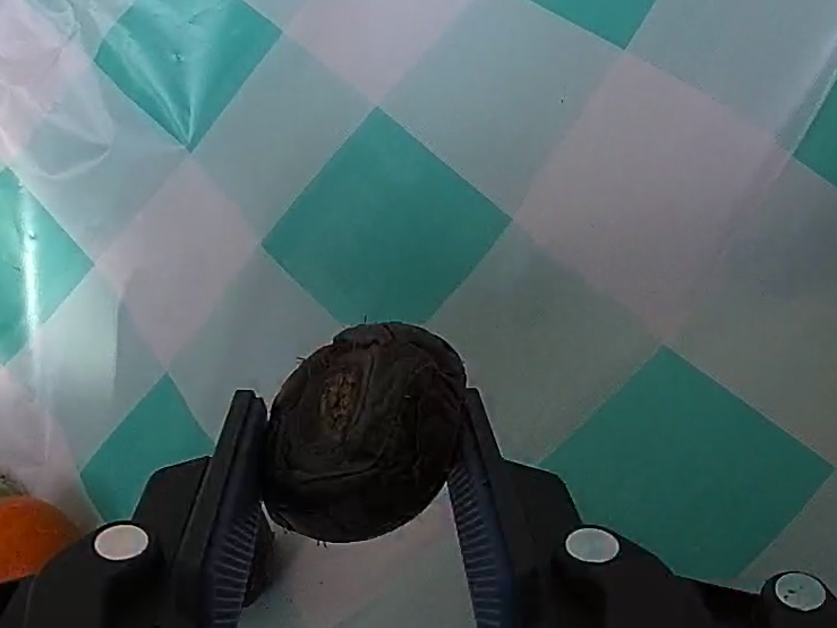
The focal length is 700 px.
What's the actual width across the dark wrinkled fruit at column 365, row 427? 0.030 meters
How far would I have to move to get from the dark wrinkled fruit at column 365, row 427 to the orange at column 19, row 535 in a straight line? 0.155 meters
Which one is more distant from the lens: the orange or the dark wrinkled fruit at column 365, row 427? the orange
